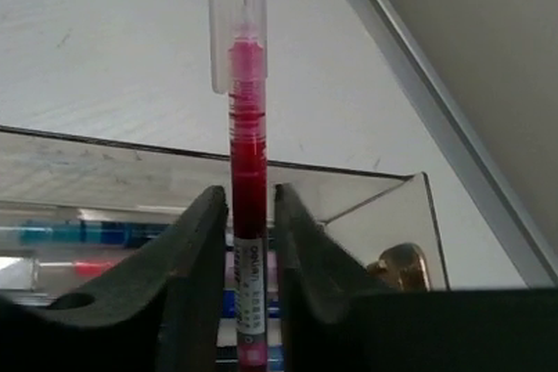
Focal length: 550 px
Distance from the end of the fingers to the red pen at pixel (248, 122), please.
27 mm

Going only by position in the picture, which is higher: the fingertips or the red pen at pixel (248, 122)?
the red pen at pixel (248, 122)

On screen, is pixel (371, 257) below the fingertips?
yes

